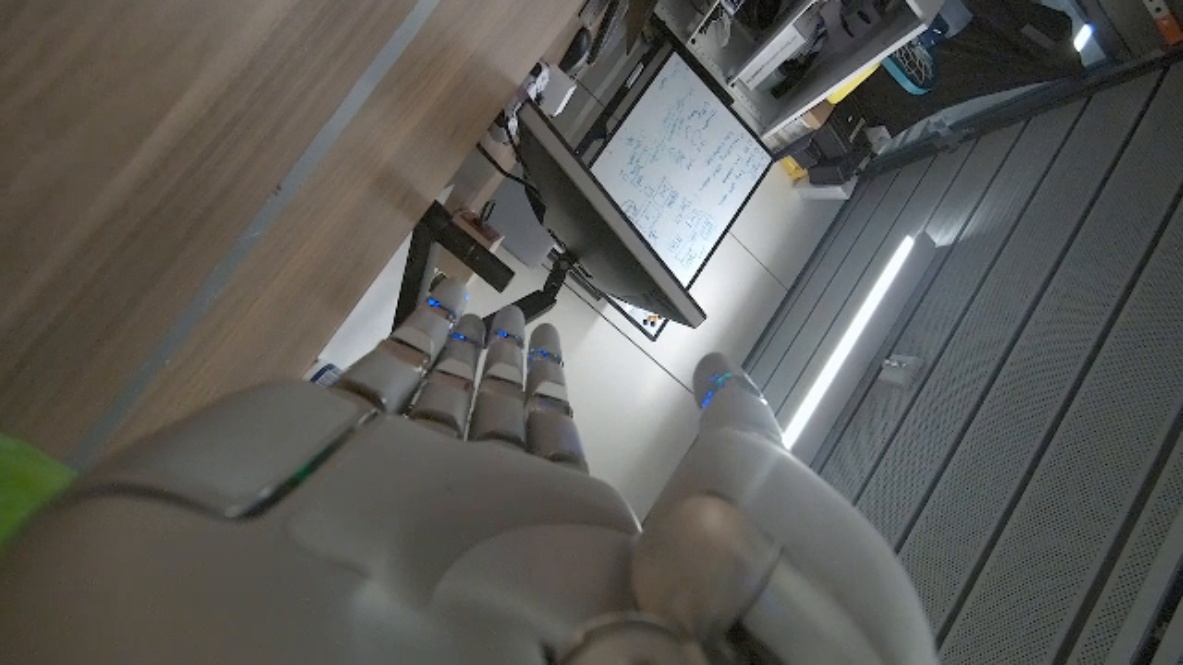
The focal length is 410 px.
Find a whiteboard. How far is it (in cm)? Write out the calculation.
Pixel: (679, 167)
Endpoints: (619, 126), (738, 211)
Size in the image = √((738 − 619)² + (211 − 126)²) = 146 px
Physical size ≈ 74.2 cm
Depth = focal length × physical size ÷ size in the image = 410 × 74.2 ÷ 146 = 208.4 cm
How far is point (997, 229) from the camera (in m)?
1.60
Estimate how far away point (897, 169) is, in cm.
230.4
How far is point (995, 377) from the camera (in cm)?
134.1
